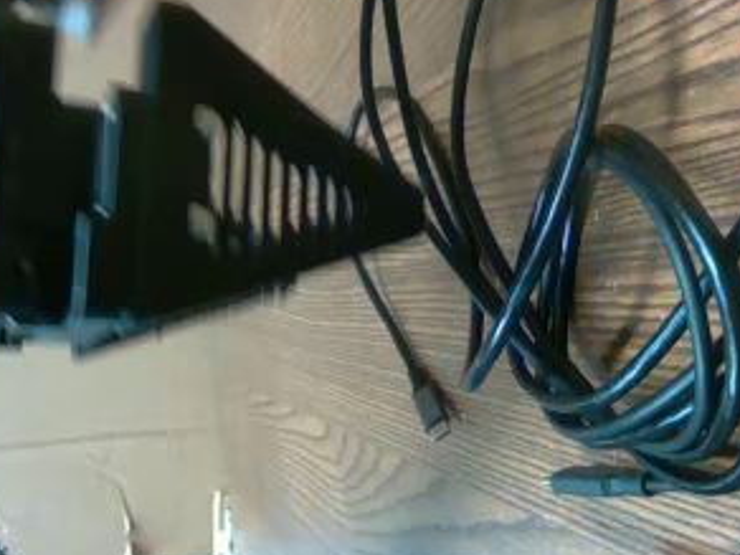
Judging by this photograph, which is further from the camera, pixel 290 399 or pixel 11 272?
pixel 290 399

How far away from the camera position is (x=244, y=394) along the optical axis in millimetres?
810

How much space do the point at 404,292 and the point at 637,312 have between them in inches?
6.67

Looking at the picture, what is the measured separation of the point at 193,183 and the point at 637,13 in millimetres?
122

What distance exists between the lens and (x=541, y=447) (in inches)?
10.55

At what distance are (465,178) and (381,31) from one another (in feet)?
0.444

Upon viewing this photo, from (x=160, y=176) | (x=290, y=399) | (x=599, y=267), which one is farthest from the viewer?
(x=290, y=399)

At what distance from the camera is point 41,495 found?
0.903 m

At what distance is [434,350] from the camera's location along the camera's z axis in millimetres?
348

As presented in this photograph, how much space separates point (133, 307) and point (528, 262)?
4.31 inches

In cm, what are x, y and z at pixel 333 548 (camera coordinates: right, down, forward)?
(-2.3, 17.4, 52.6)

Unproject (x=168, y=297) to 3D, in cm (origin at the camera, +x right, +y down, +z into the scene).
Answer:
(-3.9, 0.4, 16.3)

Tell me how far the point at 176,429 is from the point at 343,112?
2.004 ft

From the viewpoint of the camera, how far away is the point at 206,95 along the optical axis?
0.173 metres

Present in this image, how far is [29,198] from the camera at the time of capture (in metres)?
0.170

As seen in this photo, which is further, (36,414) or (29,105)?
(36,414)

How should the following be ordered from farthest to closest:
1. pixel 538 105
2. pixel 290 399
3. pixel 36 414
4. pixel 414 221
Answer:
pixel 36 414 > pixel 290 399 > pixel 538 105 > pixel 414 221

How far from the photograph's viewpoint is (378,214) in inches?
7.97

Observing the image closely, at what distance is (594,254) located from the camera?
0.234 metres

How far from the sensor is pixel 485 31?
0.949 ft

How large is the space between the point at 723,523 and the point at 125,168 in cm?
15.5

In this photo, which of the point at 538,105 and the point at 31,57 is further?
the point at 538,105

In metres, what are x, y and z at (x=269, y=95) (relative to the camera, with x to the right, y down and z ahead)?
(-0.022, -0.040, 0.184)
